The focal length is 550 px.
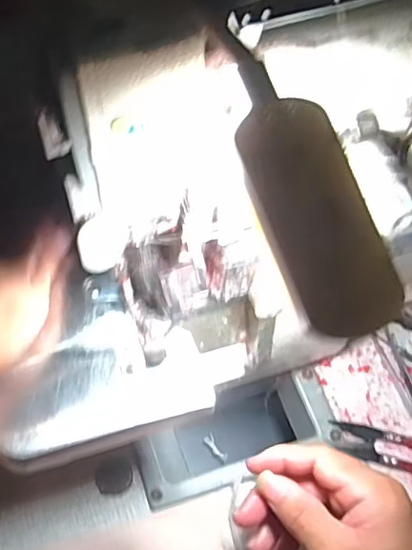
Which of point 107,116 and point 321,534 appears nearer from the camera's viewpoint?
point 107,116

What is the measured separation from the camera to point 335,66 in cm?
22.0

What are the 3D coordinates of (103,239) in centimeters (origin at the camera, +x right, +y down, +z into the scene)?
(-4.2, -1.4, 22.3)

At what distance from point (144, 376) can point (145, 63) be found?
0.482 feet

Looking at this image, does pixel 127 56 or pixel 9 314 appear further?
pixel 9 314

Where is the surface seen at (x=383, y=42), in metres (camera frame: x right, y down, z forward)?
(0.063, -0.084, 0.222)

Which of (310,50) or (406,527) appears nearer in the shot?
(310,50)

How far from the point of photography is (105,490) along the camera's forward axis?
34.6cm

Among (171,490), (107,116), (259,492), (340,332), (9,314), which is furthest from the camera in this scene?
(171,490)

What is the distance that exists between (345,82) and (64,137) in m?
0.108

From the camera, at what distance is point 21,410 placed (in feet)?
0.845

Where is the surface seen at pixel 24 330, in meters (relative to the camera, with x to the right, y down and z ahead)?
(-0.087, 0.027, 0.253)

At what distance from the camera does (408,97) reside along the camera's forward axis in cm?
24.1

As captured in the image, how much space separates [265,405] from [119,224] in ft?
0.842

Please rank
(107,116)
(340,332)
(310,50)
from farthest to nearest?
(310,50) > (107,116) > (340,332)

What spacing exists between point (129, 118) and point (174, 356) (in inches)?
4.86

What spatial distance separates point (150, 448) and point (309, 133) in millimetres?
248

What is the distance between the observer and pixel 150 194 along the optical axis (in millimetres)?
223

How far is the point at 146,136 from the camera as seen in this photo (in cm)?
20.5

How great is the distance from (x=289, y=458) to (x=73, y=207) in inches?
6.64

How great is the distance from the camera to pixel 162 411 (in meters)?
0.267

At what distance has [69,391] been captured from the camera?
0.872ft

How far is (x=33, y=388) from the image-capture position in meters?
0.264
